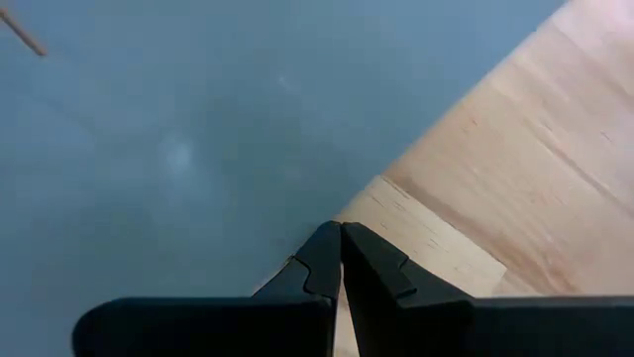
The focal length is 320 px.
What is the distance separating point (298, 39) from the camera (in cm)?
10.3

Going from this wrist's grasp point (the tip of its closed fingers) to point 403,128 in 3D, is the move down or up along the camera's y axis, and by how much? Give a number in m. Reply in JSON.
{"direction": "up", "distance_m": 0.036}

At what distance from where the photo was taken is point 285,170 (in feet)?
0.350

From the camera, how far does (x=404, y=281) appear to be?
0.208 ft

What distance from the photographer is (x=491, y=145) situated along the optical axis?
11.7 centimetres

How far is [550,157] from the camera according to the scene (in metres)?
0.122

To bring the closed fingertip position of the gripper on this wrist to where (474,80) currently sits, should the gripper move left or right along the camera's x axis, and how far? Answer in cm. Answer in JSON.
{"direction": "right", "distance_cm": 4.7}

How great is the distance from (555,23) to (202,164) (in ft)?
0.445

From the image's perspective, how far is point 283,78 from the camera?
0.104 metres

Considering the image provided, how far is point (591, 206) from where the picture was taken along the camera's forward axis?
12.7cm

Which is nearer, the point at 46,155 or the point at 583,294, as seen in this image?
the point at 46,155

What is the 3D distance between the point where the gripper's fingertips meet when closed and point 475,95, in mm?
68

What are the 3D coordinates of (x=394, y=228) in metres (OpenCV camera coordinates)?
(0.029, 0.018, 0.115)

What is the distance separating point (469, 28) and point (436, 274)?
89 mm

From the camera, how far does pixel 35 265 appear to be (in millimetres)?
98

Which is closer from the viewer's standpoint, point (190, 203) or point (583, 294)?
point (190, 203)

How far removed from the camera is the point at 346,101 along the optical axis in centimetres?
10.7

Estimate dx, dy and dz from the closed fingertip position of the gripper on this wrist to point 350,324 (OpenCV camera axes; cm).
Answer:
(0.3, 3.4, 0.6)

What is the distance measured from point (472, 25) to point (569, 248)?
0.314 ft

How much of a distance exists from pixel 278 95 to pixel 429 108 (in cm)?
5.3

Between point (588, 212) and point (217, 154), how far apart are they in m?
0.145

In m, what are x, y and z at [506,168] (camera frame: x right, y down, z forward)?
(0.072, -0.004, 0.119)

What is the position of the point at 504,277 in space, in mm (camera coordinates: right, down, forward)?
(75, 38, 124)

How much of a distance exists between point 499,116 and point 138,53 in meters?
0.124
